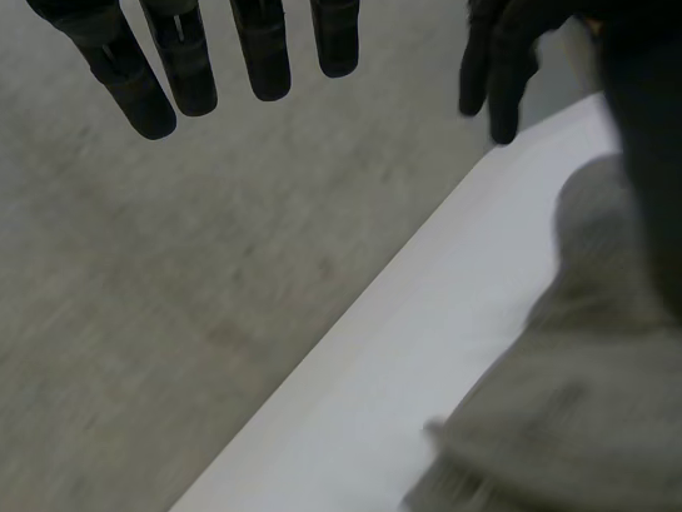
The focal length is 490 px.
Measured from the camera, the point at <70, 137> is 62.7 centimetres away.
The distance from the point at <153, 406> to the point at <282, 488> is 25.9 centimetres.
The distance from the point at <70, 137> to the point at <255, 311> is 33.1 centimetres.
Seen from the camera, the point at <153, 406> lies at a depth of 61.2 centimetres.
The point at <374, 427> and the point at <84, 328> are 39.3 centimetres apart.
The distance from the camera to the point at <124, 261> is 62.9 centimetres.
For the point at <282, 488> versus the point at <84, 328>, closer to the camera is the point at <282, 488>.
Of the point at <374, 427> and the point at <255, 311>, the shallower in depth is the point at <374, 427>.
